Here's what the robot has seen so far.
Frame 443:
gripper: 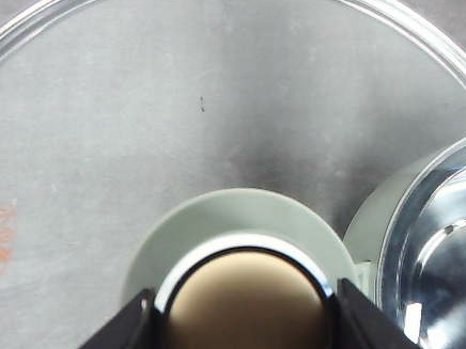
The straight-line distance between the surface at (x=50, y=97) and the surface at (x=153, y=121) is 10 cm.
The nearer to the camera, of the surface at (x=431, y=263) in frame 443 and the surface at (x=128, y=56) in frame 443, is the surface at (x=431, y=263) in frame 443.
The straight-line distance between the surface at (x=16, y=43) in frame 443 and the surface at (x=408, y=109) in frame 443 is 38 cm.
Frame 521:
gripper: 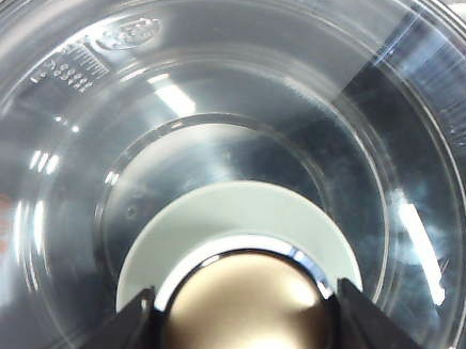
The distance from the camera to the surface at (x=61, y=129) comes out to 22 cm.
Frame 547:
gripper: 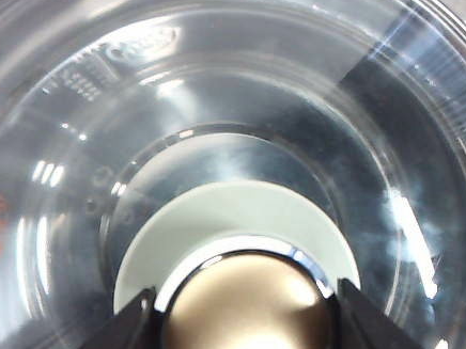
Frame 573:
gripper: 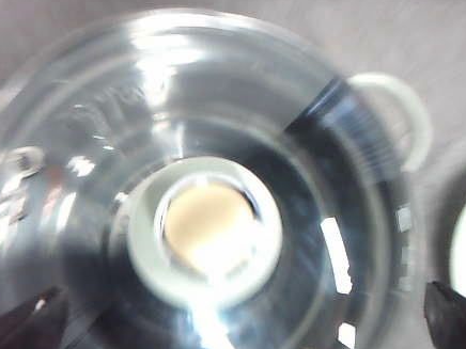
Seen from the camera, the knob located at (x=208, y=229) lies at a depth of 21 cm.
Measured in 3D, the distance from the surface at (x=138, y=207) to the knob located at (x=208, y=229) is 4 cm.
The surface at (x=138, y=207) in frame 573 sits 23 cm from the camera.
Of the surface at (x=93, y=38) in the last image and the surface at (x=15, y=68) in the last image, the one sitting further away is the surface at (x=15, y=68) in the last image.
